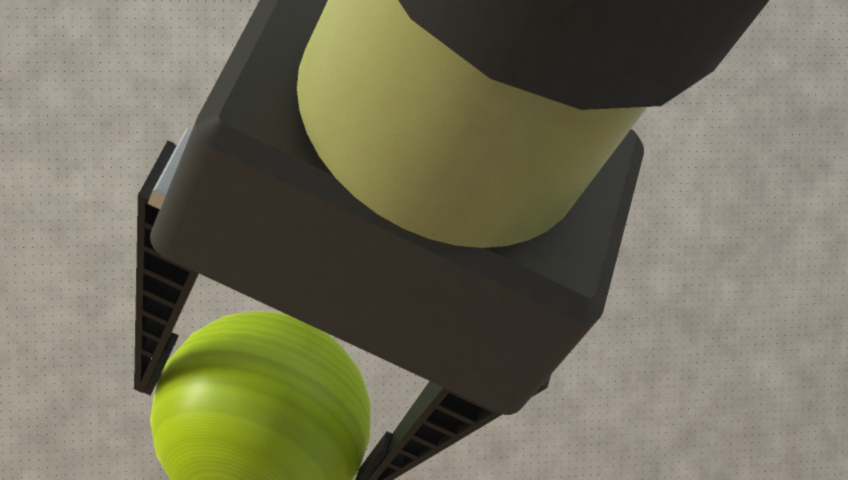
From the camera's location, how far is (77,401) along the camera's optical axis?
2.431 meters

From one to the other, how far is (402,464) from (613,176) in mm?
119

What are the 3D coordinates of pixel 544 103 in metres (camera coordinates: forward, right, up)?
(0.271, 0.021, 0.023)

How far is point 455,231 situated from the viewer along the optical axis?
0.302 metres

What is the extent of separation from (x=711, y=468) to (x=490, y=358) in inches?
96.20

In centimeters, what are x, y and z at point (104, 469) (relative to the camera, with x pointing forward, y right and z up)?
(245.5, -49.8, -35.8)

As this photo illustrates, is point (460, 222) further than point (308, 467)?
No

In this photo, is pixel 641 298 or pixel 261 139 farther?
pixel 641 298

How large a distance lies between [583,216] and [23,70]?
6.987 feet

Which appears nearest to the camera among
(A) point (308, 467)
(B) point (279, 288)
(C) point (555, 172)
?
(C) point (555, 172)

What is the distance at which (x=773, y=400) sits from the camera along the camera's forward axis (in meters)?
2.709

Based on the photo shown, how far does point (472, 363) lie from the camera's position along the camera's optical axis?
1.096 feet

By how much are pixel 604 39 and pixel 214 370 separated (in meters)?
0.193

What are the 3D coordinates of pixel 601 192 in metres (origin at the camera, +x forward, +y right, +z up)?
(0.332, 0.037, 0.010)

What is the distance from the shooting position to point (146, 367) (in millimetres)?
424

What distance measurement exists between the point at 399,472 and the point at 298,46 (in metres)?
0.140

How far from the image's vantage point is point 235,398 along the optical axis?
16.04 inches

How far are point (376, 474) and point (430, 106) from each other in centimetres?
17.0

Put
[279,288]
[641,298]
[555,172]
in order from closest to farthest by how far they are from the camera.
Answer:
[555,172], [279,288], [641,298]

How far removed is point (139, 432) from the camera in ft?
8.070

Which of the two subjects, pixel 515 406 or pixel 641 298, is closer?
pixel 515 406

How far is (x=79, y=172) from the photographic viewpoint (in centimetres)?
238.4

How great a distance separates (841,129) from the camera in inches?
105.11
